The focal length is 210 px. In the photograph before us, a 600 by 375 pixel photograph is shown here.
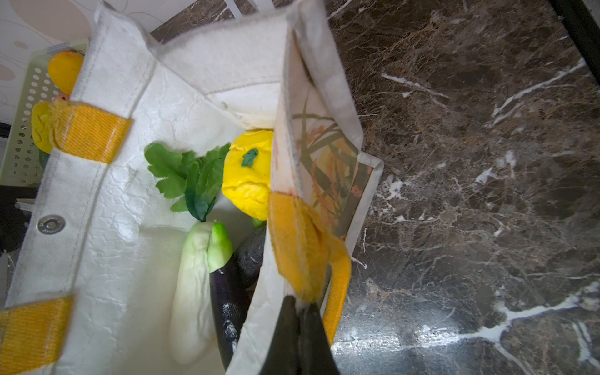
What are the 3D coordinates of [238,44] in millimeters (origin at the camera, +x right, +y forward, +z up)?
(-29, 98, 62)

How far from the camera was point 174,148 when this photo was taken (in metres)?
0.187

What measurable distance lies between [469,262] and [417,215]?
0.066 m

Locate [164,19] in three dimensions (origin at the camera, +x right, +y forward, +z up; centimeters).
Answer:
(-29.1, 45.1, 33.6)

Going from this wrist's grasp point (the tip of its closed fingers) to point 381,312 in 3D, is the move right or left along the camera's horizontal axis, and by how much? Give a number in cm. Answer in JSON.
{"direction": "right", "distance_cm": 9.6}

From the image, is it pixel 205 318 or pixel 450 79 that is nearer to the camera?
pixel 205 318

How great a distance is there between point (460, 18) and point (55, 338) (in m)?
0.500

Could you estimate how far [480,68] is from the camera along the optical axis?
0.798ft

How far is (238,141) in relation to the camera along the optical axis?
0.162m

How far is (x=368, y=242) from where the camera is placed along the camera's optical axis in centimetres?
25.8

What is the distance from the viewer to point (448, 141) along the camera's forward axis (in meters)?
0.244

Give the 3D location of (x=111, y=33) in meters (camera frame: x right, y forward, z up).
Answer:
(-0.103, 0.115, 0.078)

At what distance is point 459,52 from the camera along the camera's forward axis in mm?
253

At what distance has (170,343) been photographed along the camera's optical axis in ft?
0.688

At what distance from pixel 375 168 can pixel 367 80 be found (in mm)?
116

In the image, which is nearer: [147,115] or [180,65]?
[180,65]

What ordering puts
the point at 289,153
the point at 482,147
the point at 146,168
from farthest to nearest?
the point at 482,147, the point at 146,168, the point at 289,153

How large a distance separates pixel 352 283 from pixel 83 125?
0.285 metres

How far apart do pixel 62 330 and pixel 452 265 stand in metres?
0.359

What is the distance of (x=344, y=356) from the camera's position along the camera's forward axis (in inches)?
9.83

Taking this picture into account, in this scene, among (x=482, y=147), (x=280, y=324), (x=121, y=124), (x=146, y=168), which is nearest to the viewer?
(x=280, y=324)

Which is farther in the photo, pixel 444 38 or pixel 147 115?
pixel 444 38

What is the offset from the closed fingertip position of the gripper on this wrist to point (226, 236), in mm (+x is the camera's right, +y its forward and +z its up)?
(-72, 116, 3)

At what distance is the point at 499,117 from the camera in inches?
9.10

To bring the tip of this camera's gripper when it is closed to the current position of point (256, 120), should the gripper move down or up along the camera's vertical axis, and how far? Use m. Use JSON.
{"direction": "up", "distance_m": 0.096}

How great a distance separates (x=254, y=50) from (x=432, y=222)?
24.3 cm

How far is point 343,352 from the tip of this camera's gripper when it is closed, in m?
0.215
